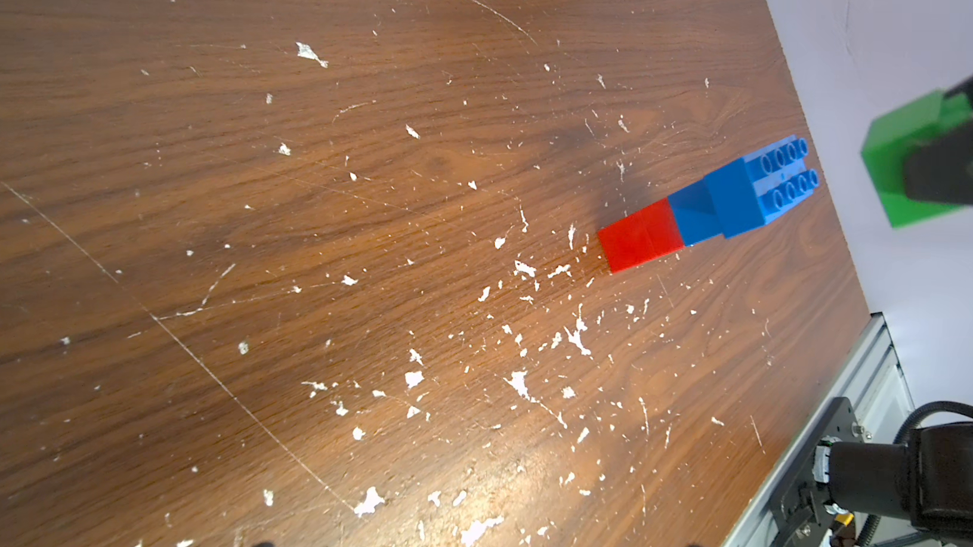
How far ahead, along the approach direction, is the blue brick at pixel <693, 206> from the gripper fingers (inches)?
7.0 inches

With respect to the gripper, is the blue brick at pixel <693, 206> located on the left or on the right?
Right

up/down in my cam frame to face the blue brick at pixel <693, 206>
Up

